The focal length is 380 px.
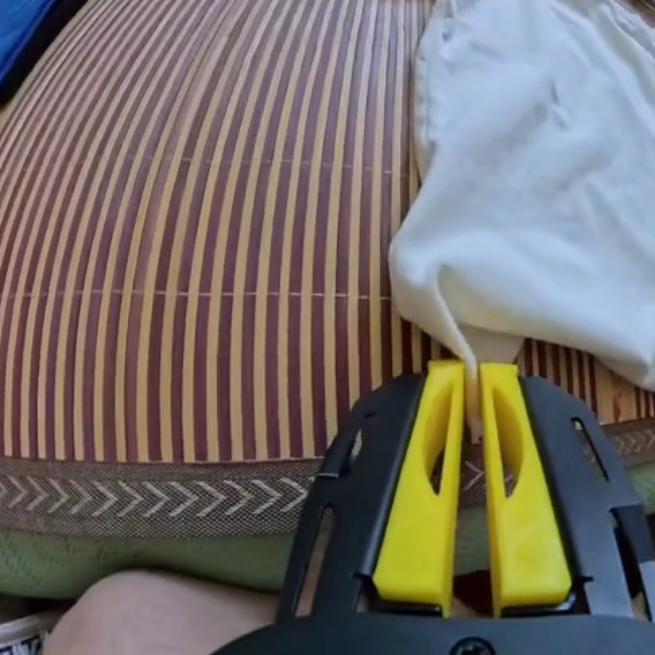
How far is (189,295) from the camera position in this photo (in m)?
0.222

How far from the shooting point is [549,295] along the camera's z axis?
224mm

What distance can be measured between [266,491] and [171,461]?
2.16 inches

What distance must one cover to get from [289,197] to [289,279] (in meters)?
0.054

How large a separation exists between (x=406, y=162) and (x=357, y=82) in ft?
0.271

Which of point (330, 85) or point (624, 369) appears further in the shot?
point (330, 85)

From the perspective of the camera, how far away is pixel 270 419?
0.210 meters

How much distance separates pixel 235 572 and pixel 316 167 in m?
0.251

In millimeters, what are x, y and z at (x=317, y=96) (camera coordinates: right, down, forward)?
(-18, -168, 259)

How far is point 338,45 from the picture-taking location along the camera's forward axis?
0.277m

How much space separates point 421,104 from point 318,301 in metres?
0.167

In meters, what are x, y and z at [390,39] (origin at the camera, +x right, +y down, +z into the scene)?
(0.034, -0.254, 0.284)

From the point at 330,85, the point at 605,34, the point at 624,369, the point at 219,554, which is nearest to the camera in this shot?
the point at 219,554

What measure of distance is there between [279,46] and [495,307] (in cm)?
27.2

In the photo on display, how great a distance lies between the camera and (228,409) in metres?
0.210

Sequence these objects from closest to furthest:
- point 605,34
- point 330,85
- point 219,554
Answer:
1. point 219,554
2. point 330,85
3. point 605,34

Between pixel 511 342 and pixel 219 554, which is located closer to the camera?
pixel 219 554

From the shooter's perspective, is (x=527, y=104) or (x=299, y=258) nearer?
(x=299, y=258)

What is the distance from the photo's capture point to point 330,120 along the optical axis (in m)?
0.255

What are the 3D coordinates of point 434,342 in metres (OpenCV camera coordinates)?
(0.065, 0.009, 0.227)

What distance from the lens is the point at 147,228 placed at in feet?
0.743

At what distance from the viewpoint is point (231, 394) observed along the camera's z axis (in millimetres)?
212

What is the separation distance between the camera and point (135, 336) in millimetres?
211
